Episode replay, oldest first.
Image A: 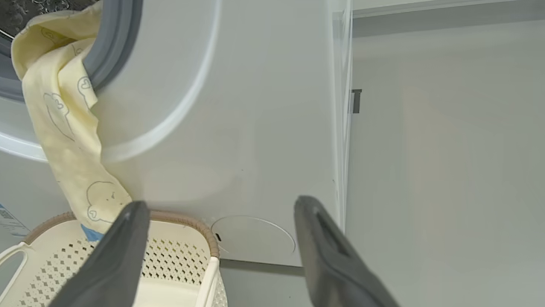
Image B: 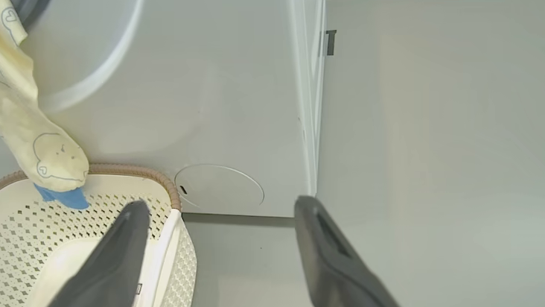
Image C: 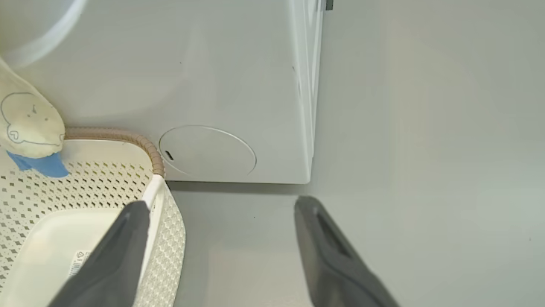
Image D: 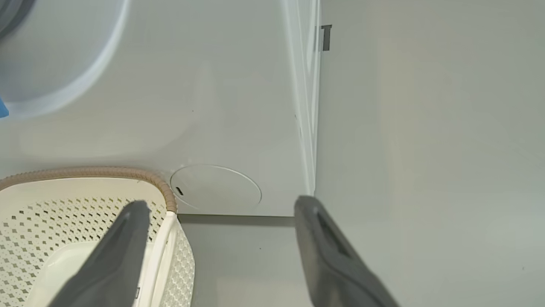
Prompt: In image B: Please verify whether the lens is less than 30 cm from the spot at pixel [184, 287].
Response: No.

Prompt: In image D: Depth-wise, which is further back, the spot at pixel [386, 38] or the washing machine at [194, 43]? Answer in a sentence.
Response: Between the washing machine at [194, 43] and the spot at pixel [386, 38], the one that lies farther from the camera is the spot at pixel [386, 38].

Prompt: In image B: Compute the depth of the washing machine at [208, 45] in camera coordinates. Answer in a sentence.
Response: Seen from the camera, the washing machine at [208, 45] lies at a depth of 27.1 cm.

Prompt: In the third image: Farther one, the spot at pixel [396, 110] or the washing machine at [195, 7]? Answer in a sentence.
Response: Of the spot at pixel [396, 110] and the washing machine at [195, 7], the more distant from the viewpoint is the spot at pixel [396, 110].

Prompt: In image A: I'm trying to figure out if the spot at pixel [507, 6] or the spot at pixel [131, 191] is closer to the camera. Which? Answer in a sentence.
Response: Weighing the spot at pixel [507, 6] against the spot at pixel [131, 191] for camera distance, the nearer is the spot at pixel [131, 191].

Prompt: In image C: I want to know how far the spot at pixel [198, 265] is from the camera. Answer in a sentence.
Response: The distance from the camera to the spot at pixel [198, 265] is 41.5 cm.

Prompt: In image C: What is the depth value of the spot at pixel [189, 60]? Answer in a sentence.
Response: In camera coordinates, the spot at pixel [189, 60] has a depth of 28.4 cm.

